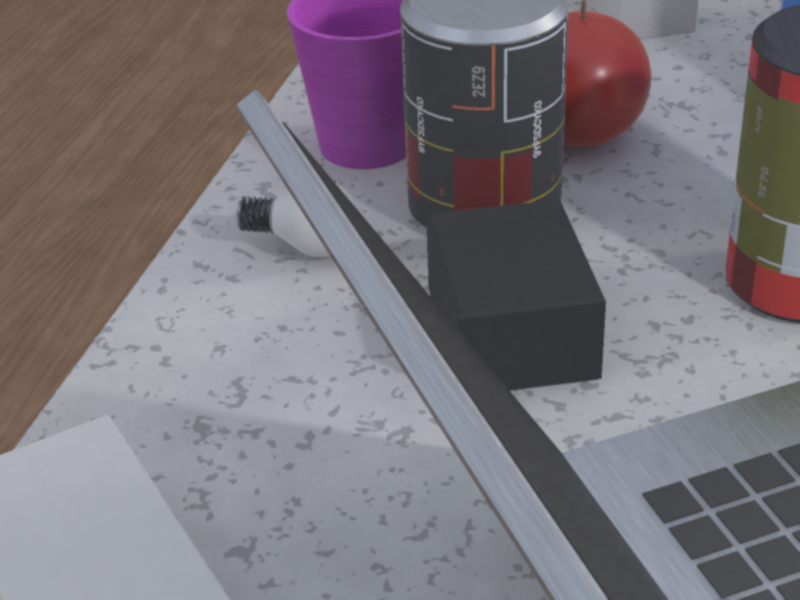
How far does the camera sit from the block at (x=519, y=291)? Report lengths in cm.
~57.8 cm.
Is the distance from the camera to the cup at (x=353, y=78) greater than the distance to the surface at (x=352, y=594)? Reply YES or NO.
YES.
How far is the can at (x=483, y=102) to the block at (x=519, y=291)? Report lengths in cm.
~9.8 cm.
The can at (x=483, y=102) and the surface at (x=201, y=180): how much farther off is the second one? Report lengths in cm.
~140.9 cm.
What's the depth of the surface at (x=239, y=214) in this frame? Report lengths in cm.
~67.0 cm.
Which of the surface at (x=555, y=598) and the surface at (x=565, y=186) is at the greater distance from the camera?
The surface at (x=565, y=186).
